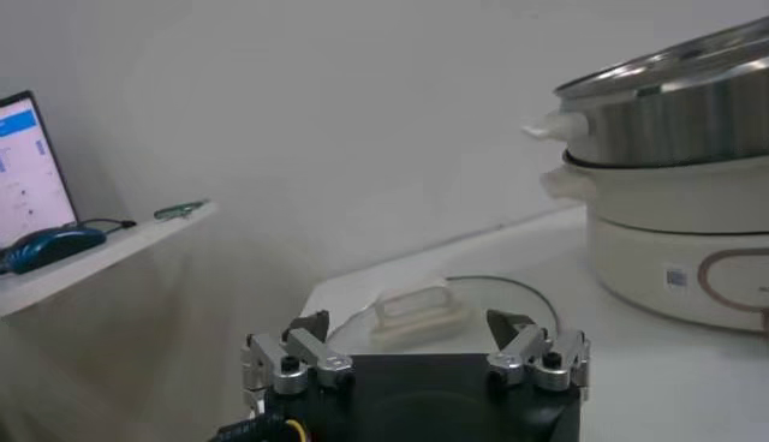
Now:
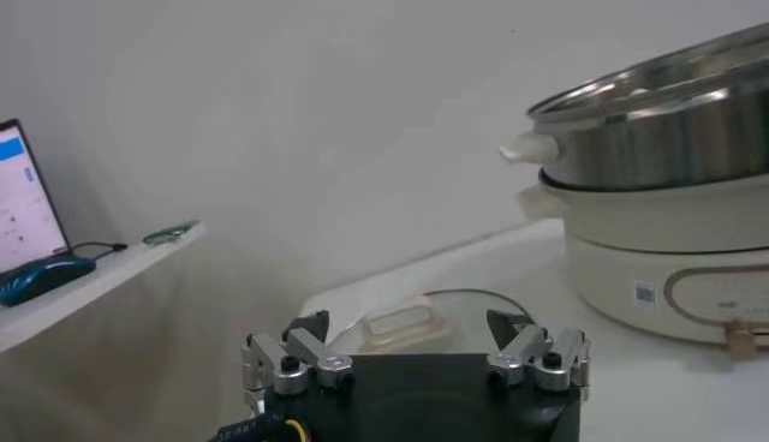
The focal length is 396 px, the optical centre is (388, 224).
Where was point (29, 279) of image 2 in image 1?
[38, 247]
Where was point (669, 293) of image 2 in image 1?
[704, 277]
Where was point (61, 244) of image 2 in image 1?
[71, 219]
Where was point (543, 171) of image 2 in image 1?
[568, 152]
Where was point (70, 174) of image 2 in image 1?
[81, 150]
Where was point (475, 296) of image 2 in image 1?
[491, 282]
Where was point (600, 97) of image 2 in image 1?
[628, 79]
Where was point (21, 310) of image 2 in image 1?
[26, 277]
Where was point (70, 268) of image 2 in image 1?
[80, 238]
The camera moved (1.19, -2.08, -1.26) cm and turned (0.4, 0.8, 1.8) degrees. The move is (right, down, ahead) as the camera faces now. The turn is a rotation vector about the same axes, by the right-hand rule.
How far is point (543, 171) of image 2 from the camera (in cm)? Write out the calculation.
Match in image 1: (568, 152)
Lens distortion: small
Without the rotation = (568, 152) rotated by (-0.4, -0.8, -1.8) degrees = (559, 150)
Disparity in y = 150 − 171 = -21 px
Pixels from centre = 150 − 224 = -74 px
Depth = (focal length × move down − pixels from centre × move ahead) / disparity = (396 × (-2.08) − (-74) × (-1.26)) / (-21) = (-823.68 − 93.24) / (-21) = -916.92 / (-21) = 43.7 cm
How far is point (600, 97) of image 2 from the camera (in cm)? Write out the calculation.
Match in image 1: (628, 79)
Lens distortion: small
Without the rotation = (628, 79) rotated by (-0.4, -0.8, -1.8) degrees = (615, 76)
Disparity in y = 76 − 97 = -21 px
Pixels from centre = 76 − 224 = -148 px
Depth = (focal length × move down − pixels from centre × move ahead) / disparity = (396 × (-2.08) − (-148) × (-1.26)) / (-21) = (-823.68 − 186.48) / (-21) = -1010.16 / (-21) = 48.1 cm
